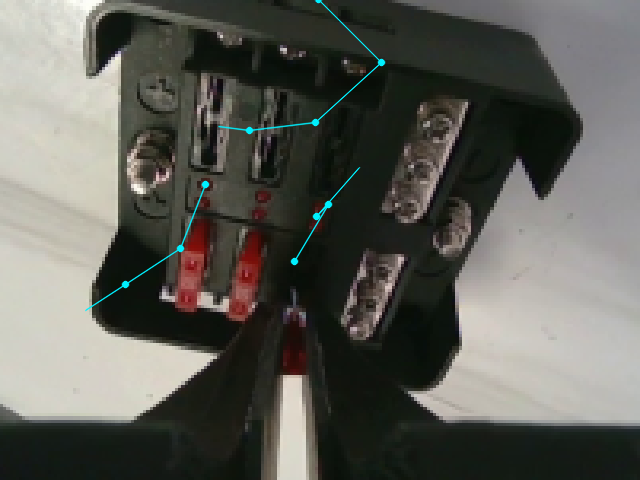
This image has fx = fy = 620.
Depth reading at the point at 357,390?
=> approximately 8.9 cm
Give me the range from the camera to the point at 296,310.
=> approximately 15.1 cm
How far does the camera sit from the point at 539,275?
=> approximately 18.3 cm
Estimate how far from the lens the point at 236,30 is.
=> approximately 10.4 cm
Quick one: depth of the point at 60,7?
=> approximately 13.7 cm
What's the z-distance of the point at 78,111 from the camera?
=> approximately 15.5 cm
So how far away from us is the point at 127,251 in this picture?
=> approximately 16.0 cm
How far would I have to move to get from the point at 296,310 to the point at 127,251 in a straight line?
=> approximately 4.7 cm
